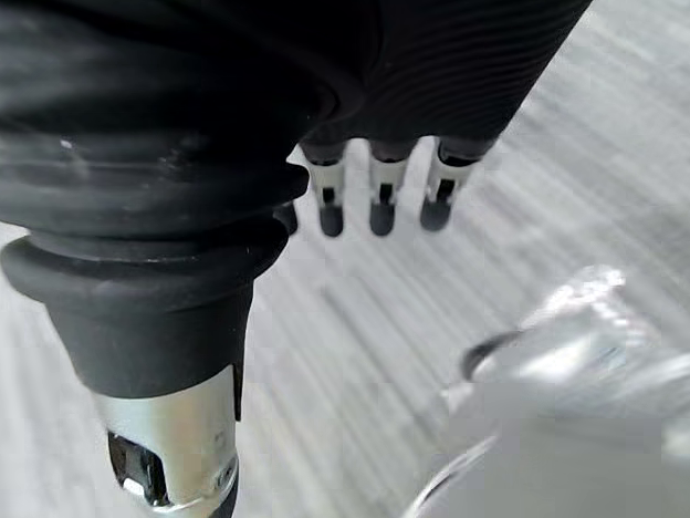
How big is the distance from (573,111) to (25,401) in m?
1.358

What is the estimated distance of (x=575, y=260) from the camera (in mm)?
551

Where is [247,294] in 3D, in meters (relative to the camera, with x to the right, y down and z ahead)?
(-0.022, 0.008, 0.073)

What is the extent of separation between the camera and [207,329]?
6.5 centimetres

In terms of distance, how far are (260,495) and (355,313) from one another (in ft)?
1.155

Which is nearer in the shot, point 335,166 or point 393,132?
point 393,132

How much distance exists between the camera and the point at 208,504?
85 millimetres

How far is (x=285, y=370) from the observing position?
0.610 metres

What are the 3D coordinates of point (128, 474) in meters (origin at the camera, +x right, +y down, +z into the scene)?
(-0.050, 0.050, 0.074)

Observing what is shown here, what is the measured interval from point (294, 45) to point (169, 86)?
19 mm

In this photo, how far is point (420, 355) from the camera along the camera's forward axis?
1.844ft

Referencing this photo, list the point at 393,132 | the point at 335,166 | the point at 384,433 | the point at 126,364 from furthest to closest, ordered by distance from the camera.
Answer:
the point at 384,433, the point at 335,166, the point at 393,132, the point at 126,364

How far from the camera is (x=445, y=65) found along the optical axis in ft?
0.236

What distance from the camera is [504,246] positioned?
1.911ft

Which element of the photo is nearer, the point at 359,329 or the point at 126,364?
the point at 126,364

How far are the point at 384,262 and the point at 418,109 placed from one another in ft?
1.771

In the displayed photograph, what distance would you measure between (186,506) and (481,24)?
0.411 ft

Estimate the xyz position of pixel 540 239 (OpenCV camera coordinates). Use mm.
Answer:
(328, -32, 574)

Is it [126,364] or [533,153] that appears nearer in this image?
[126,364]

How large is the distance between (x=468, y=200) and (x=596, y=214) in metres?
0.201

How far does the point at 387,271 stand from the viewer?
0.616m

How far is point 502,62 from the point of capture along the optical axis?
74 mm

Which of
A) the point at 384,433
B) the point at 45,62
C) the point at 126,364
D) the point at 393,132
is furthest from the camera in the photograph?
the point at 384,433
